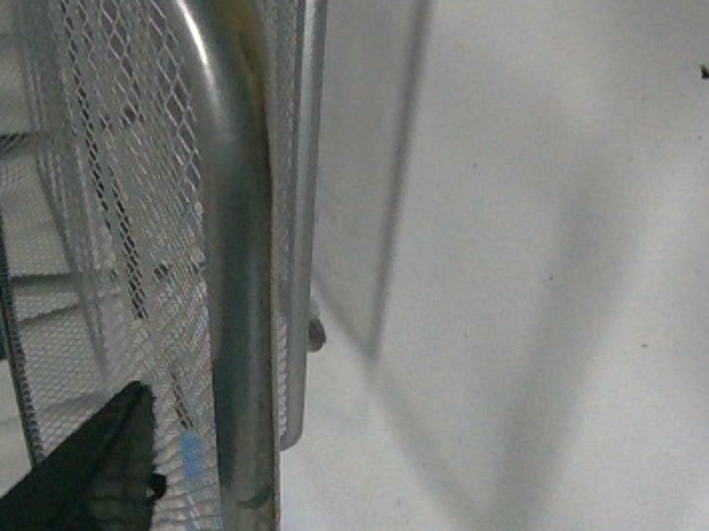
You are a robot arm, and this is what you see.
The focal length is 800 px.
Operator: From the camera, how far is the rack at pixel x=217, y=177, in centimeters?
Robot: Approximately 7.5 cm.
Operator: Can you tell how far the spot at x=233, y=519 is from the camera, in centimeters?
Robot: Approximately 10.4 cm.
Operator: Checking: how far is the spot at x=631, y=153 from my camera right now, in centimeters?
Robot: Approximately 15.2 cm.
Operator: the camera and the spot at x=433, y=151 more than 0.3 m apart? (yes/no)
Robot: No.
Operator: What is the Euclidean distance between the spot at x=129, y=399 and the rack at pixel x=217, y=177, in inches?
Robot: Approximately 1.3 in.
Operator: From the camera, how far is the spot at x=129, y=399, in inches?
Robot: Approximately 3.7 in.
